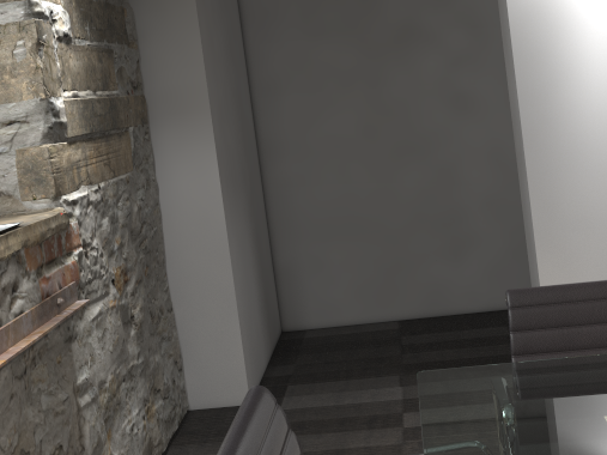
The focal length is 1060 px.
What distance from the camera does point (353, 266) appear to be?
599 cm

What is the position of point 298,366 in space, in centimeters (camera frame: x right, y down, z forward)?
(-3, 68, 527)

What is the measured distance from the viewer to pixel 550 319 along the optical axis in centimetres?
237

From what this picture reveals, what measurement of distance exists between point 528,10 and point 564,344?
237cm

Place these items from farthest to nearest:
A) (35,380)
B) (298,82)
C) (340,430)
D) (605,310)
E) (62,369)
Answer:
(298,82) → (340,430) → (62,369) → (35,380) → (605,310)

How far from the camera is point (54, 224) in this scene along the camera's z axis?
313cm

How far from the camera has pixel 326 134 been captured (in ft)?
19.4

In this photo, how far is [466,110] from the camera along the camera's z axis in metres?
5.82

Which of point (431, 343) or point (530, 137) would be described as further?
point (431, 343)

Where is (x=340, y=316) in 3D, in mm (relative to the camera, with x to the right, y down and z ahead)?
(206, 499, 6035)

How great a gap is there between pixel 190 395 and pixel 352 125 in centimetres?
190

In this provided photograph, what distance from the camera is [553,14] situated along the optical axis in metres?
4.40

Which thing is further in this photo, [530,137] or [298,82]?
[298,82]

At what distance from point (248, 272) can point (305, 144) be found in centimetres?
109

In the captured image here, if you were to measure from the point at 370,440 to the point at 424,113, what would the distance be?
2303mm

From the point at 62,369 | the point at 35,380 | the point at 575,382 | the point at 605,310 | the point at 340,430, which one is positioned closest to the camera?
the point at 575,382

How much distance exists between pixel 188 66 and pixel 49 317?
1835 mm

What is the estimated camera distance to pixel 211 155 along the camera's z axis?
4.59 m

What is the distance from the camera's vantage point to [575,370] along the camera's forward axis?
7.16 feet

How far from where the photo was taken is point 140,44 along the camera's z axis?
4.55 m

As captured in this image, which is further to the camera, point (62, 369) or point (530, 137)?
point (530, 137)

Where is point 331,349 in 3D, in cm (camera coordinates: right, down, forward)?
(14, 63, 555)

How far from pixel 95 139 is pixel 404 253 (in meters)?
2.60
